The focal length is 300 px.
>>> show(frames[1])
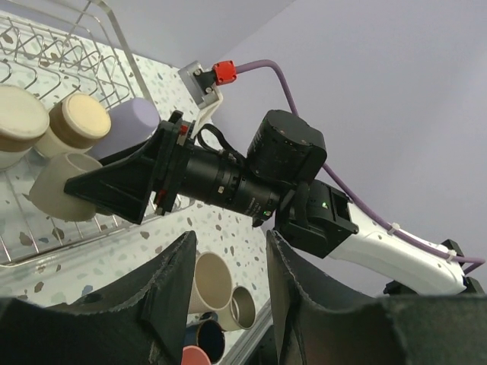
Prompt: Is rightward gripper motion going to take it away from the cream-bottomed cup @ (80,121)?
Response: Yes

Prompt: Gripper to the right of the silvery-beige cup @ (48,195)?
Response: Yes

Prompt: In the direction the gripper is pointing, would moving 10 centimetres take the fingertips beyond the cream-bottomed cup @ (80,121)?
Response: No

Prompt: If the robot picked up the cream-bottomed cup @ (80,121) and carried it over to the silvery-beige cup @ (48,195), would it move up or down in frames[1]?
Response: Down

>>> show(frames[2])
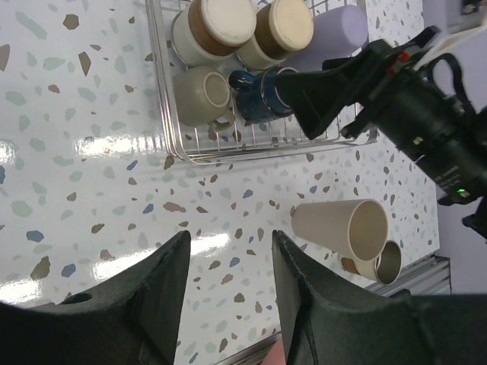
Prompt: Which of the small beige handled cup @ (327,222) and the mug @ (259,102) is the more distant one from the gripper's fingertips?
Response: The small beige handled cup

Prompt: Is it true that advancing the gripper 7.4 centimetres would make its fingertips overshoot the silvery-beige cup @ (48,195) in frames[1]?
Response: No

